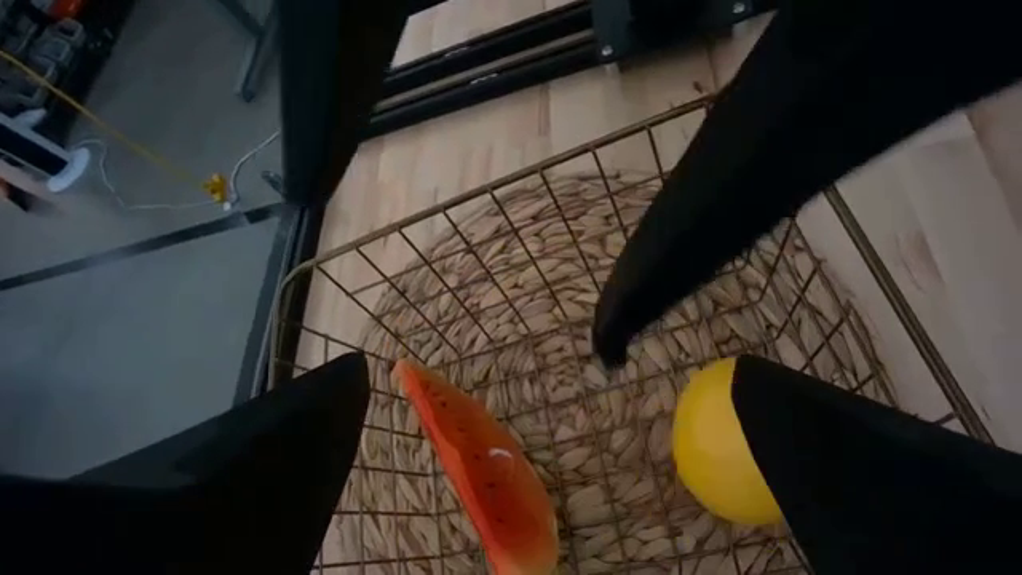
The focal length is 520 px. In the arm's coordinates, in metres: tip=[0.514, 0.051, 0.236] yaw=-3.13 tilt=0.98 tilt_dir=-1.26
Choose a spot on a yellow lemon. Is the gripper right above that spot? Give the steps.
Yellow lemon: at (717, 451)
Where the gripper would land: (697, 527)
Offset right in the image: about 0.021 m
Offset up in the image: about 0.021 m
Image right, in the arm's axes = (cos(yaw), sin(yaw)) = (cos(-3.13), sin(-3.13)) = (-1.000, -0.012)
Image up, in the arm's axes = (-sin(yaw), cos(yaw)) = (0.012, -1.000)
Move = offset right * image right + offset up * image up = 0.021 * (-1.000, -0.012) + 0.021 * (0.012, -1.000) = (-0.021, -0.021) m
Goal = tip + move = (0.514, 0.051) + (-0.021, -0.021) = (0.493, 0.030) m
Length of the move = sqrt((-0.021)^2 + (-0.021)^2) = 0.030 m
Lined up (within 0.02 m)? 0.030 >= 0.02, so no
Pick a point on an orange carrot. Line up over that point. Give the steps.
Orange carrot: at (481, 478)
Where the gripper would land: (697, 527)
Offset right in the image: about -0.099 m
Offset up in the image: about 0.020 m
Image right, in the arm's axes = (cos(yaw), sin(yaw)) = (cos(-3.13), sin(-3.13)) = (-1.000, -0.012)
Image up, in the arm's axes = (-sin(yaw), cos(yaw)) = (0.012, -1.000)
Move = offset right * image right + offset up * image up = -0.099 * (-1.000, -0.012) + 0.020 * (0.012, -1.000) = (0.099, -0.019) m
Goal = tip + move = (0.514, 0.051) + (0.099, -0.019) = (0.613, 0.032) m
Length of the move = sqrt(0.099^2 + (-0.019)^2) = 0.101 m
Lined up before moving (within 0.02 m)? 0.101 >= 0.02, so no
